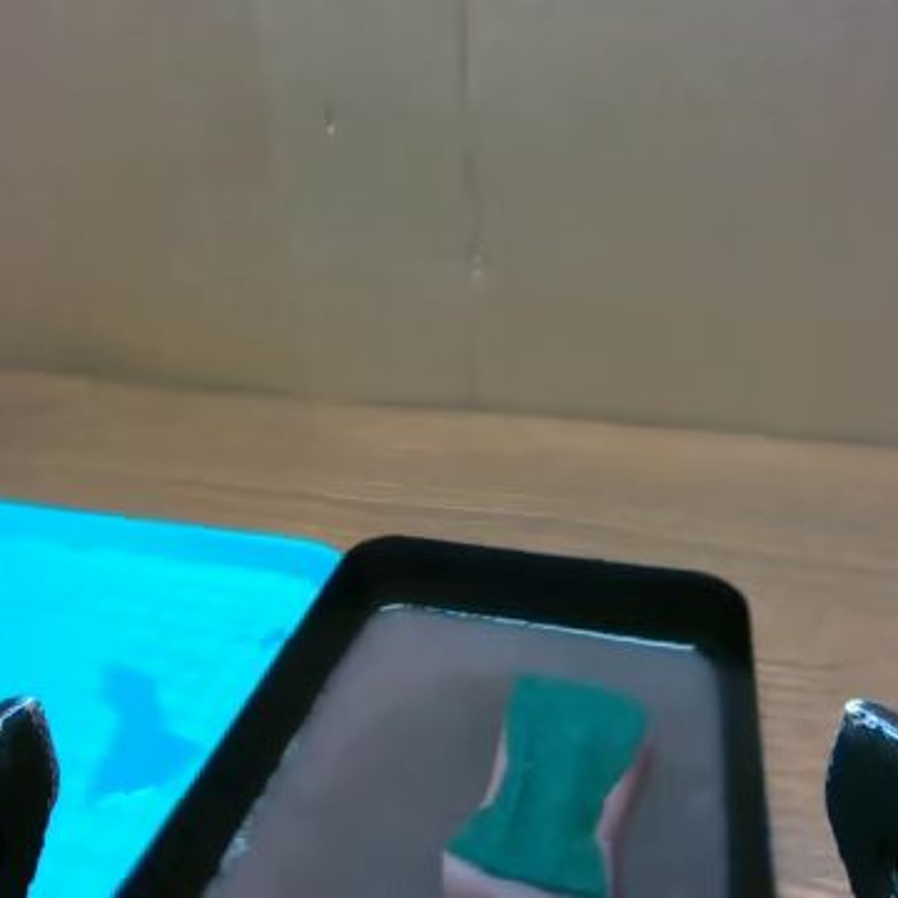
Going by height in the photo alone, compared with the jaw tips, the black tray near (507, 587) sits higher.
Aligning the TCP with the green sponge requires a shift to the right.
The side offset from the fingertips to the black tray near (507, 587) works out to 3.3 centimetres to the right.
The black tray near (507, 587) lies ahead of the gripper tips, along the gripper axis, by 26.1 centimetres.
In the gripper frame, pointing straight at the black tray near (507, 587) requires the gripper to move down.
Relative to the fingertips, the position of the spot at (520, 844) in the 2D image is lower.
